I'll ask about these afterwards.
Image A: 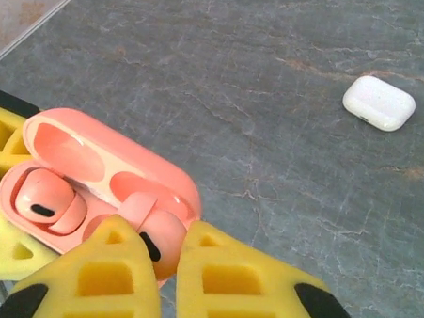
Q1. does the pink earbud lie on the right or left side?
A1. left

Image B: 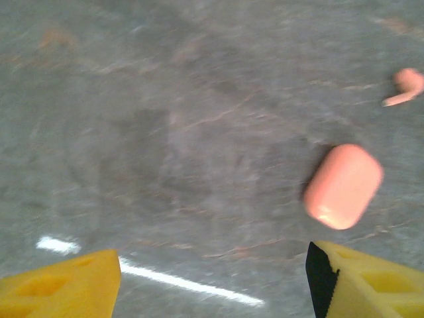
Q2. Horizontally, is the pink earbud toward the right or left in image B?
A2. right

